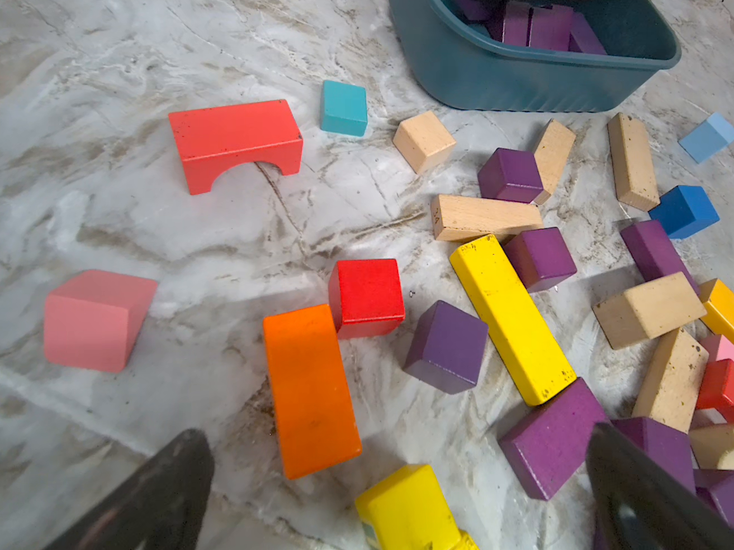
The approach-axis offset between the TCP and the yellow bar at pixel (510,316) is 4.0 inches.
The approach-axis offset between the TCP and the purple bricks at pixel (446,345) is 3.0 inches.
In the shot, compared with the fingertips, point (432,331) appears higher.
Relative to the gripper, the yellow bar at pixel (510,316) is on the right.
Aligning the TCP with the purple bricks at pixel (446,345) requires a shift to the right.
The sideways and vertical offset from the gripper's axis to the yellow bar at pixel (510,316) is 2.4 inches right and 1.9 inches down.
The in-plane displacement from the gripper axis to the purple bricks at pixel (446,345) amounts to 0.9 inches right and 1.6 inches down.
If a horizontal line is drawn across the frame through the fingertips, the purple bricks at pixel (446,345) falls above it.
